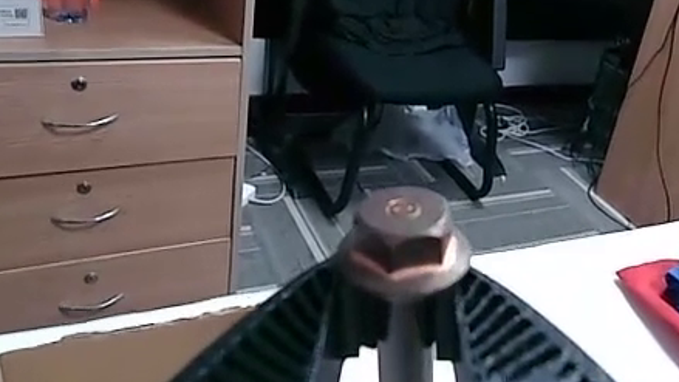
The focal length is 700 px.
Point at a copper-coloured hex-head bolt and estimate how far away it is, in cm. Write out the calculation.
Location: (404, 251)
Edge pixels: (354, 219), (465, 272)
Size in pixels = √((465 − 354)² + (272 − 219)²) = 123 px
Real size ≈ 2.1 cm
Depth = focal length × real size ÷ size in pixels = 700 × 2.1 ÷ 123 = 12.0 cm
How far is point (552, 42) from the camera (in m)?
2.766
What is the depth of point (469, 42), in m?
2.108
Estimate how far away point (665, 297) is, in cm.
55.8
